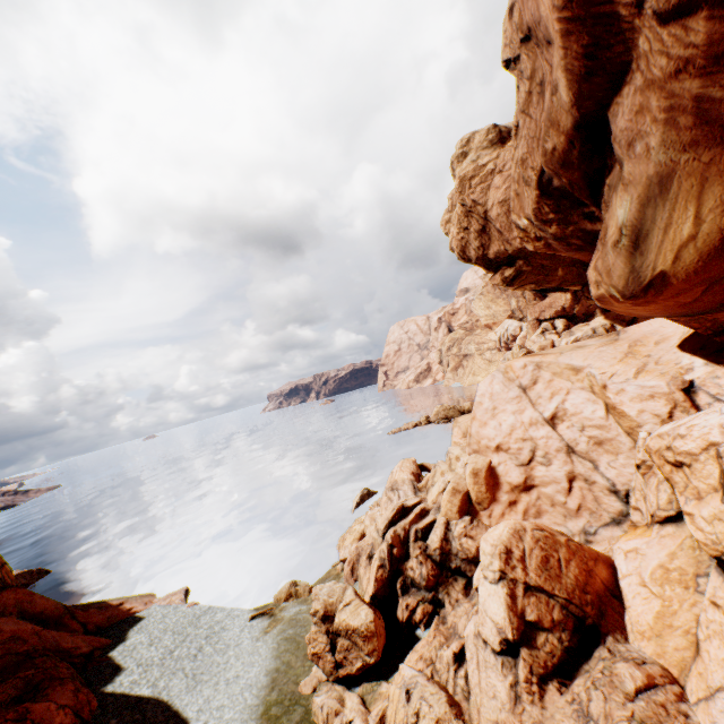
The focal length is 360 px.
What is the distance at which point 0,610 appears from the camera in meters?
20.3

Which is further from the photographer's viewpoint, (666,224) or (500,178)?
(500,178)

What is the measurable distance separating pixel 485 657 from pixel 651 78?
14529 millimetres

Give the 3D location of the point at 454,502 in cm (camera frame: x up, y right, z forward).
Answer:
(-668, 437, 1717)

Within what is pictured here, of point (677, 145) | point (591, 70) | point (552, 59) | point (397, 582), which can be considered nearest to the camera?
point (677, 145)

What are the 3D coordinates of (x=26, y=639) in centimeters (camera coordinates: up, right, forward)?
(-1242, -1500, 1619)

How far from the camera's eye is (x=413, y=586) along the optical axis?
1648cm

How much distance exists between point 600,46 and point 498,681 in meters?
15.3

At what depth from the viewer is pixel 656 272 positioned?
8469 mm

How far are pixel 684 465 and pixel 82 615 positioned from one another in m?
32.1

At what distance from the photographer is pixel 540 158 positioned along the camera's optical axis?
11.2m

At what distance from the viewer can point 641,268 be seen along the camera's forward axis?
343 inches

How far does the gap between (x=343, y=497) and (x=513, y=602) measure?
28997 mm

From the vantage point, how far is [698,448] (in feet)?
29.5

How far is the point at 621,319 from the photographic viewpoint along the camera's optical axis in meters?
67.2

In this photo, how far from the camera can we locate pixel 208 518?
43.4m

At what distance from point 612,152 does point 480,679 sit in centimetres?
1498

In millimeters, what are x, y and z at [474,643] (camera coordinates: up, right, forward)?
(-8670, 3471, 11164)

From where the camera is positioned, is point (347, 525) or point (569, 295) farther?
point (569, 295)

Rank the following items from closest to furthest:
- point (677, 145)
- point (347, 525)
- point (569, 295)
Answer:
1. point (677, 145)
2. point (347, 525)
3. point (569, 295)

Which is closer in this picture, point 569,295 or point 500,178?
point 500,178

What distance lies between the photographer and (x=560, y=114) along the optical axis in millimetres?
8867

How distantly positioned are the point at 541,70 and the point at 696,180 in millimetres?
6722
